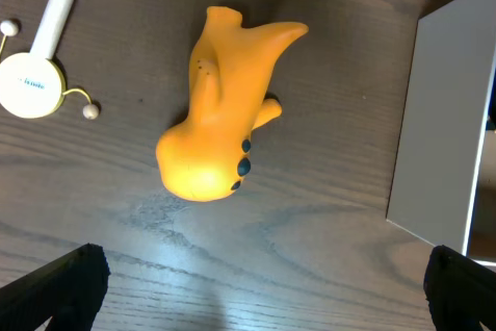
Operator: The orange animal toy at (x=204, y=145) within 30 centimeters of the fingers' ends? (yes/no)
Robot: Yes.
Operator: How far from the tips of my gripper is the eye at (x=243, y=166)? Answer in a sentence.
Robot: The separation between the fingertips and the eye at (x=243, y=166) measures 14.2 centimeters.
